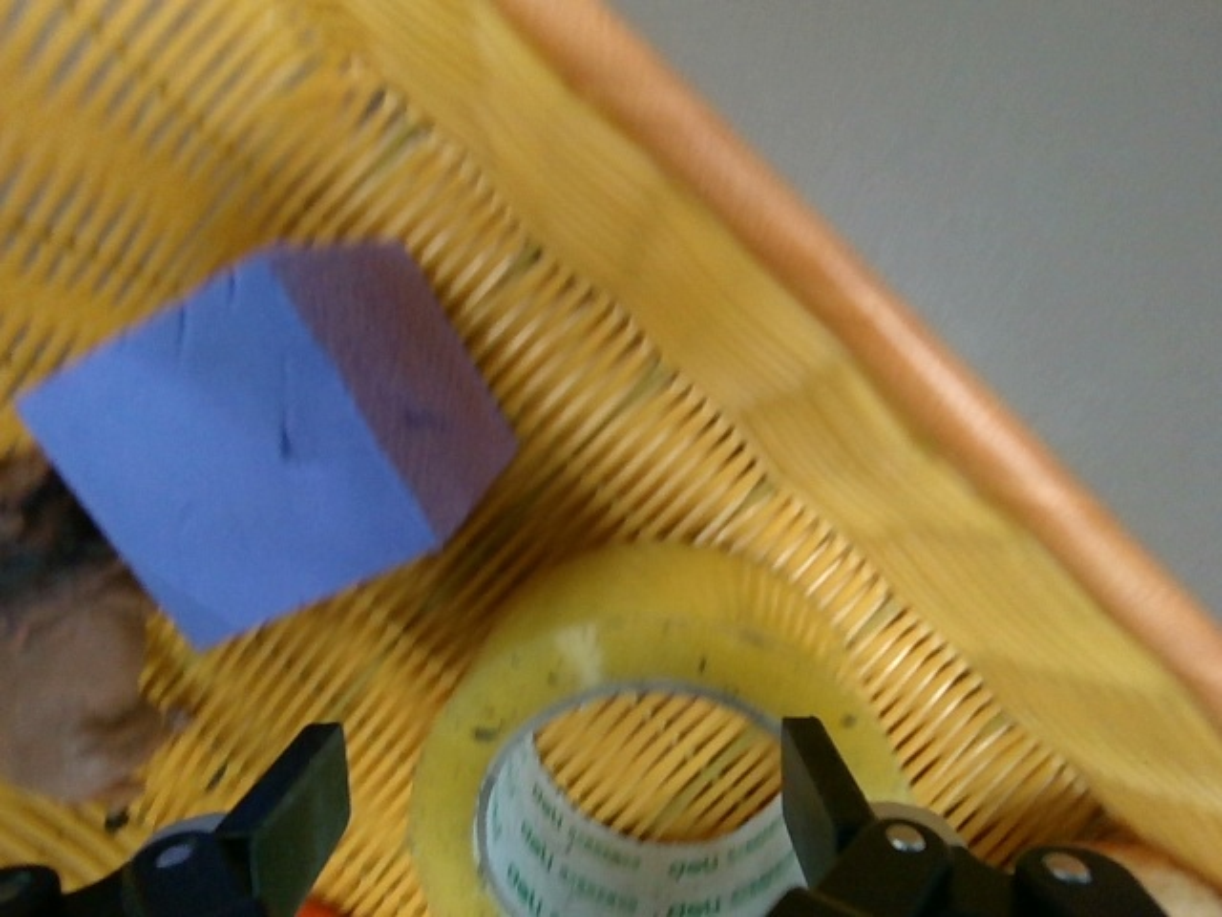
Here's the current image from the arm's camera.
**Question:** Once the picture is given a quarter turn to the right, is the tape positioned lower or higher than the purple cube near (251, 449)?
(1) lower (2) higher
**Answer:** (1)

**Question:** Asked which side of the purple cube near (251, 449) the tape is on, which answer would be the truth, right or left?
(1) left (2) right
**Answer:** (2)

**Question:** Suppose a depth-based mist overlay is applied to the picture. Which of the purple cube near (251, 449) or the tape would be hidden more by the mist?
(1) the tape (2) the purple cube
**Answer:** (1)

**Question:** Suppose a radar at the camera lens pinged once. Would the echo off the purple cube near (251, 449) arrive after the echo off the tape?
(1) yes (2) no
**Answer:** (2)

